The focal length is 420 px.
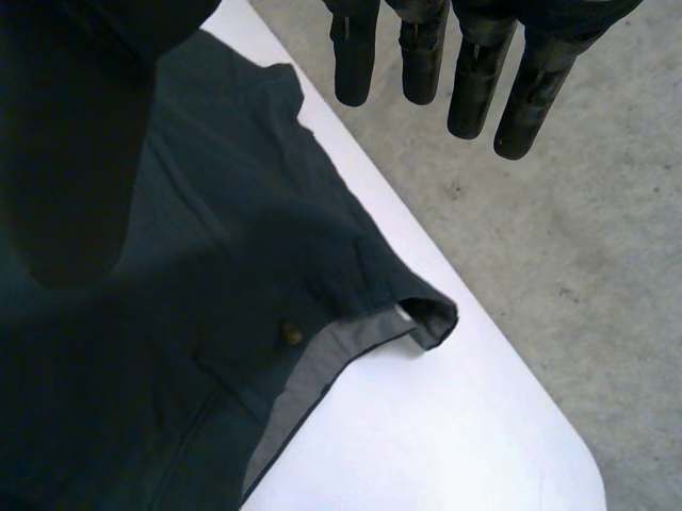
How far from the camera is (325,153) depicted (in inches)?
20.10

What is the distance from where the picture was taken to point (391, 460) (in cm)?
30.2

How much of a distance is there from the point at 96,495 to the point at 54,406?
0.142 ft

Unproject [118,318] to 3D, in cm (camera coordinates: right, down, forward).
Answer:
(-11.8, 3.6, 22.7)

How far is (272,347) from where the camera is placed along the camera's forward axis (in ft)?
0.941

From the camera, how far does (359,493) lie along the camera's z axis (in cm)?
26.7

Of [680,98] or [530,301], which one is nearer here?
[680,98]

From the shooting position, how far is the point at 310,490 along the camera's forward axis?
245 millimetres

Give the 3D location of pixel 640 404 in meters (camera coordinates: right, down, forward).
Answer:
(0.408, 0.204, 0.558)

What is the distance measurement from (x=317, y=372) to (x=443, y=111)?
0.438 metres

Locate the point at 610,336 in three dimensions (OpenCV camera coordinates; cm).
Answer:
(36.6, 11.4, 55.8)

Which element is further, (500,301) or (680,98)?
(500,301)

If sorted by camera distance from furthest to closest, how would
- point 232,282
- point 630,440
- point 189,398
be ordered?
1. point 630,440
2. point 232,282
3. point 189,398

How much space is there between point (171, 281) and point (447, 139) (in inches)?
18.15

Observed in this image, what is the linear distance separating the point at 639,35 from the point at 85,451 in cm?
63.3

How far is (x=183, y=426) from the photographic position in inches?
8.58

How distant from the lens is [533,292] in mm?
591

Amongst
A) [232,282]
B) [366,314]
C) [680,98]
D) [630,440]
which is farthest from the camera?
[630,440]

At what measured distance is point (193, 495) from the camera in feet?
0.668

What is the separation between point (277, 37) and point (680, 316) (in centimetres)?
69.9

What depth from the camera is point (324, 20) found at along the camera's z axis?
2.110ft

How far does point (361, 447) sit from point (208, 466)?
11.4cm

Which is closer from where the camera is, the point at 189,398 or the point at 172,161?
the point at 189,398
